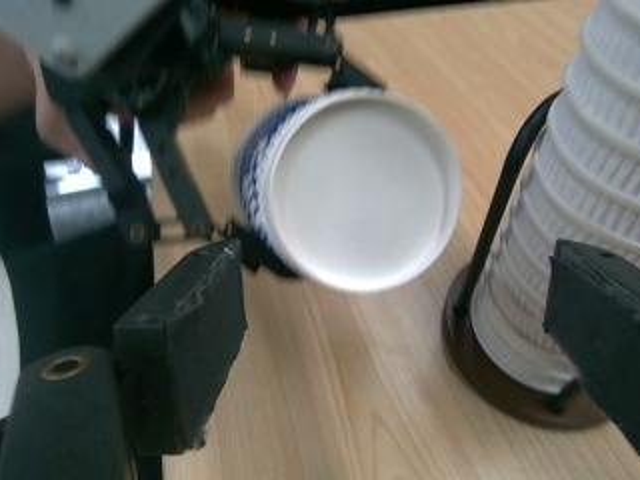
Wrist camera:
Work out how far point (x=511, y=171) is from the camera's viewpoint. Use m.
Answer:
About 0.160m.
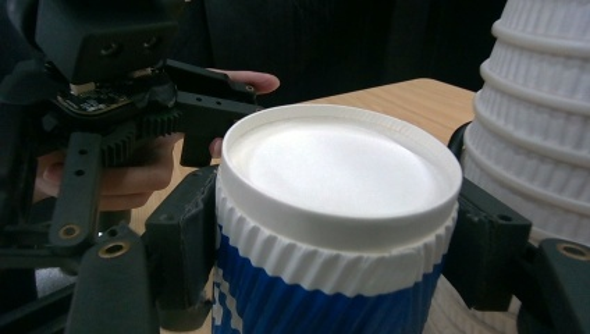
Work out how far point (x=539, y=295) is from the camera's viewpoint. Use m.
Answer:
About 0.061m.
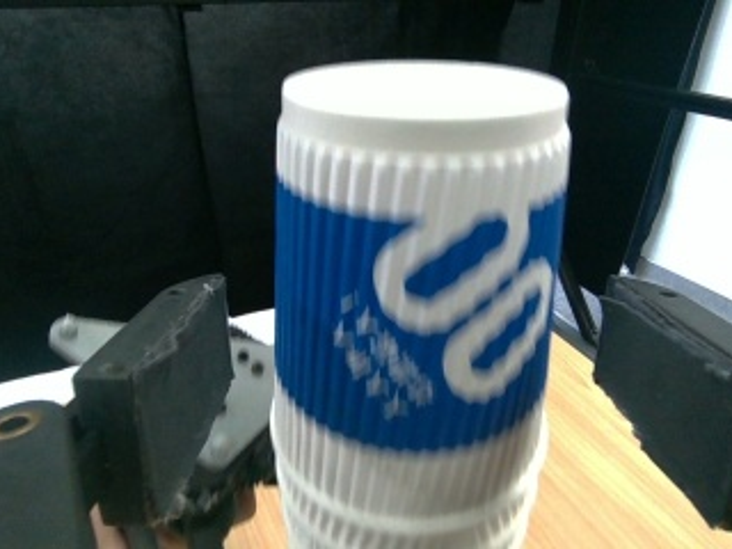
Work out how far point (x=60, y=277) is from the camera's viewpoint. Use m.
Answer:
About 1.175m.
